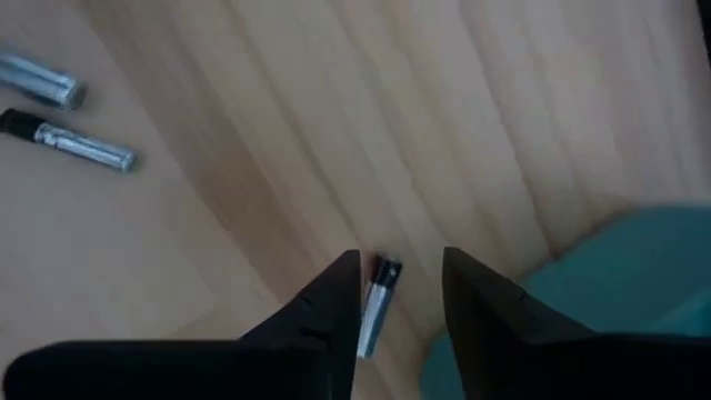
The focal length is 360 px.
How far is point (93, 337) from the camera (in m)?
0.155
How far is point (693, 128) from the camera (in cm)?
20.8
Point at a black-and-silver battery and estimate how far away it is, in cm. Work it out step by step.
Pixel: (389, 267)
Endpoints: (366, 357), (390, 258)
Apparent size = sqrt((390 - 366)^2 + (357 - 258)^2) = 102 px
Physical size: about 5.1 cm
Distance = focal length * physical size / apparent size = 360 * 5.1 / 102 = 18.0 cm
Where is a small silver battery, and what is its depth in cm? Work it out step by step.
Pixel: (46, 83)
Endpoints: (33, 97), (45, 67)
Apparent size = sqrt((45 - 33)^2 + (97 - 67)^2) = 32 px
Physical size: about 1.2 cm
Distance = focal length * physical size / apparent size = 360 * 1.2 / 32 = 13.5 cm
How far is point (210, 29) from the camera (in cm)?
14.5
